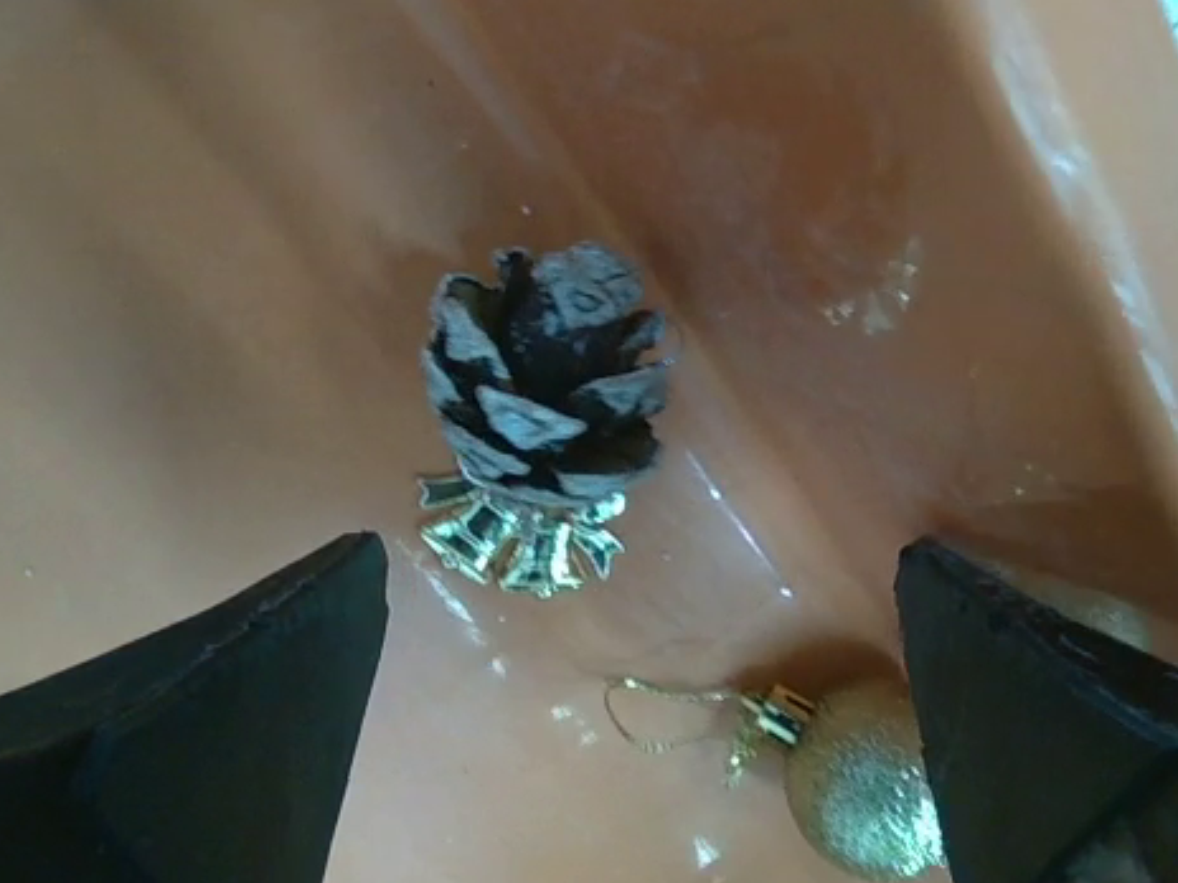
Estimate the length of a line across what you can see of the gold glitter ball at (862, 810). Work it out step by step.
True span ≈ 3.6 cm
Opposite edges: (836, 694), (879, 882)
Apparent span = √((879 − 836)² + (882 − 694)²) = 193 px
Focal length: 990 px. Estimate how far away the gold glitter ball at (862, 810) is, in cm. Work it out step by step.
Distance from the camera = focal length × true span ÷ apparent span = 990 × 3.6 ÷ 193 = 18.5 cm
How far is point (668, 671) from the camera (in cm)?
20.5
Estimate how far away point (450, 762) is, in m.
0.20
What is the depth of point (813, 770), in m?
0.19
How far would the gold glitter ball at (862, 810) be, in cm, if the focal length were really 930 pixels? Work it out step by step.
Distance from the camera = focal length × true span ÷ apparent span = 930 × 3.6 ÷ 193 = 17.3 cm
